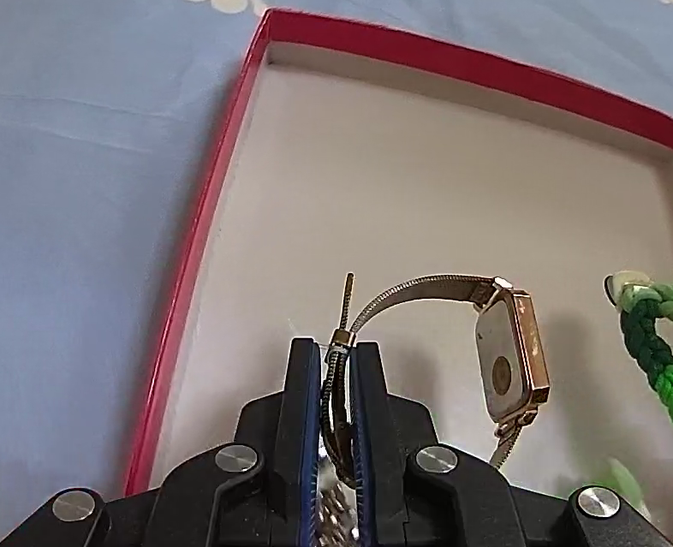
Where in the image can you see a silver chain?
[334, 524]

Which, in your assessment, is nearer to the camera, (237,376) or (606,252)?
(237,376)

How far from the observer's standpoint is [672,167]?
22.0 centimetres

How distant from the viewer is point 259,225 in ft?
0.586

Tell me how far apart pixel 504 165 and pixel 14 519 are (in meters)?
0.219

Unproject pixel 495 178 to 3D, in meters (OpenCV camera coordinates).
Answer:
(0.064, -0.037, 0.202)

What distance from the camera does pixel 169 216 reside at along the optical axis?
173 millimetres

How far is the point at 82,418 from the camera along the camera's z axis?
0.467 feet

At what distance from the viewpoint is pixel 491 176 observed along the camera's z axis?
203 millimetres

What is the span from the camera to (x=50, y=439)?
0.451 feet

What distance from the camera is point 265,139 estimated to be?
0.192 metres

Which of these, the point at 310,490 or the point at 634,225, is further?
the point at 634,225

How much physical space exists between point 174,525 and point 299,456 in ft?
0.081

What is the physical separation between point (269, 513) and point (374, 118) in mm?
164

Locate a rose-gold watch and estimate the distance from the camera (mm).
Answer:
(515,357), 125 mm

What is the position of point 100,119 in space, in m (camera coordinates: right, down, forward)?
(-0.091, -0.058, 0.183)

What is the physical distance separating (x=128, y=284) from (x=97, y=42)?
0.115 meters

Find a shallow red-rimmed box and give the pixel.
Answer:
(220, 208)

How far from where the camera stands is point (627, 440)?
0.550 feet

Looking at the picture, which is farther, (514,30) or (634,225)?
(514,30)
